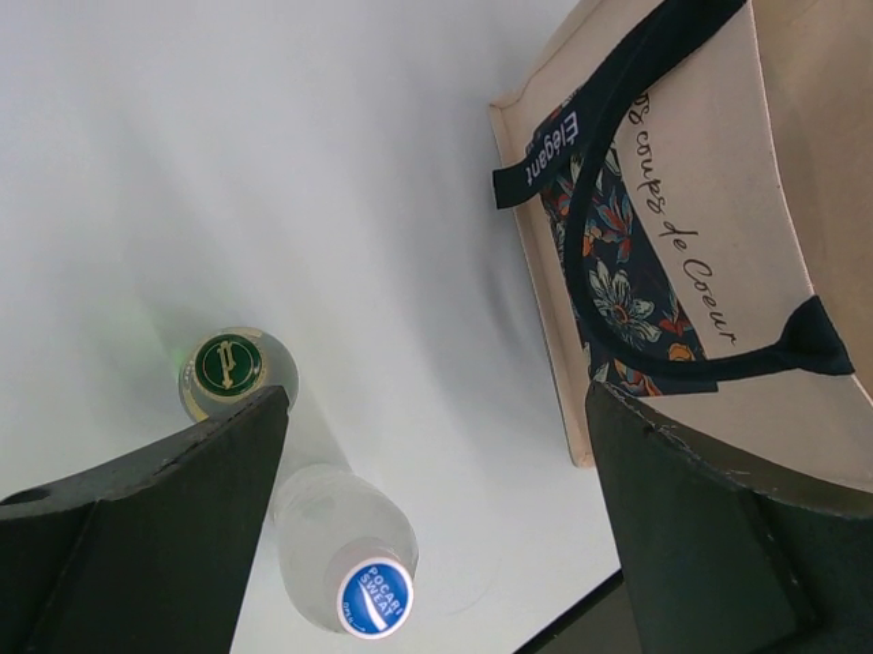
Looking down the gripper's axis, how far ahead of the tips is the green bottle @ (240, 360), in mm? 45mm
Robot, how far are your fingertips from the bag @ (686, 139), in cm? 21.8cm
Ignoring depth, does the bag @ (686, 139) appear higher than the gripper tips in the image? yes
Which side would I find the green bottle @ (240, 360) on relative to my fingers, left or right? left
